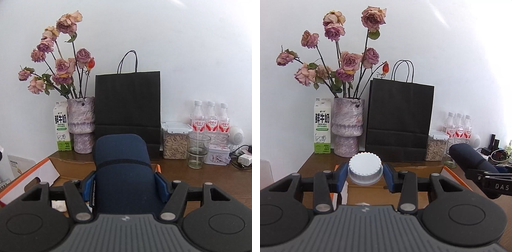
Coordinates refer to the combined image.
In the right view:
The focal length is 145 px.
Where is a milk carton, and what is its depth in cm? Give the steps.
Location: (322, 126)
Opposite edges: (322, 98), (322, 153)
Span in the image = 153 − 98 = 55 px
Actual span ≈ 23.2 cm
Depth = focal length × actual span ÷ span in the image = 145 × 23.2 ÷ 55 = 61.2 cm
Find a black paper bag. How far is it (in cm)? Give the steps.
Location: (400, 123)
Opposite edges: (394, 162), (402, 81)
Span in the image = √((402 − 394)² + (162 − 81)²) = 81 px
Actual span ≈ 32.6 cm
Depth = focal length × actual span ÷ span in the image = 145 × 32.6 ÷ 81 = 58.4 cm
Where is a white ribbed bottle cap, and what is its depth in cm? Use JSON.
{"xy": [364, 166], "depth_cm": 14.4}
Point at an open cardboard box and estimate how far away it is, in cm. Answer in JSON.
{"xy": [367, 193], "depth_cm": 36.4}
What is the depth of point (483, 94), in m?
0.62
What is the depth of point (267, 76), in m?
0.61
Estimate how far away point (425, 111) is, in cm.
53.2
